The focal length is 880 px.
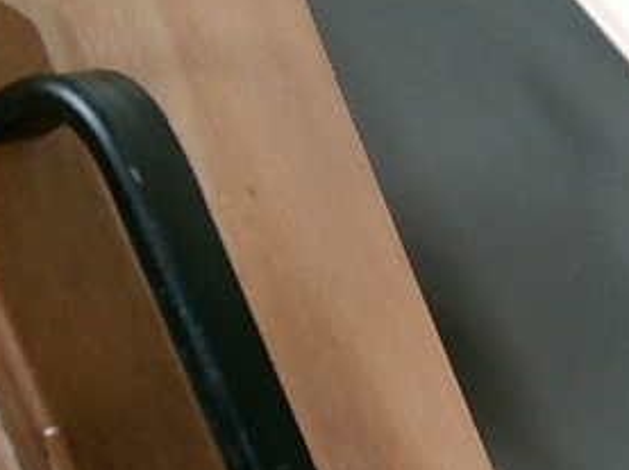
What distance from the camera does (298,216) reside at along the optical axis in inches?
9.27

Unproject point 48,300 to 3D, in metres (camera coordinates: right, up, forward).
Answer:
(-0.049, -0.012, 0.178)

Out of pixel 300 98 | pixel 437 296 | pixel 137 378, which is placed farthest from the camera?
pixel 437 296

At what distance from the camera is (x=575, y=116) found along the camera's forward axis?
1.226 feet

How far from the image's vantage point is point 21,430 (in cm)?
16.9

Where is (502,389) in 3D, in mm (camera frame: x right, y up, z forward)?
(95, -78, 433)

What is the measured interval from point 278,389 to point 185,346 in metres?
0.02

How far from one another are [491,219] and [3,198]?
272 mm

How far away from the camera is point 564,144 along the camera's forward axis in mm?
380

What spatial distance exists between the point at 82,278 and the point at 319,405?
66mm

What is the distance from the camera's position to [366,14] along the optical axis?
1.395ft

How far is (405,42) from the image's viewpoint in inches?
16.40

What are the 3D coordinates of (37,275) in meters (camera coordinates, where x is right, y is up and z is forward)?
(-0.051, -0.008, 0.179)

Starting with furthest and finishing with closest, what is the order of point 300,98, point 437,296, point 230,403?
point 437,296 > point 300,98 > point 230,403

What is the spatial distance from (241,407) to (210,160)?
0.09m

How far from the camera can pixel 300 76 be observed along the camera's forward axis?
0.26m

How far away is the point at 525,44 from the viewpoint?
37.9 cm

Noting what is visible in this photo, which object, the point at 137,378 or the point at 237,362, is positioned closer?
the point at 237,362

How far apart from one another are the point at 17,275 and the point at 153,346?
29 millimetres

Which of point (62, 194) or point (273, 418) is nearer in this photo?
point (273, 418)

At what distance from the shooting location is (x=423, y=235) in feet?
1.44

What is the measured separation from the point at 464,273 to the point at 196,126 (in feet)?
0.77

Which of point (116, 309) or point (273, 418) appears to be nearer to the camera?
point (273, 418)
